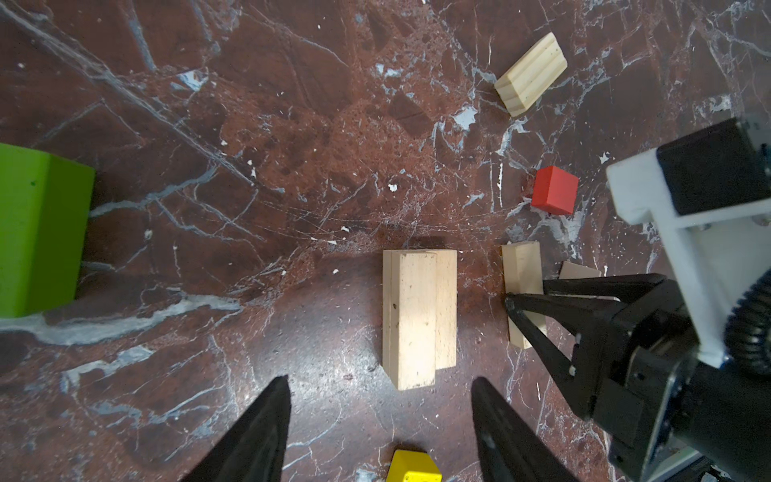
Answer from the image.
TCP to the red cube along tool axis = 0.147 metres
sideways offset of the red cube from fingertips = 0.139 metres right
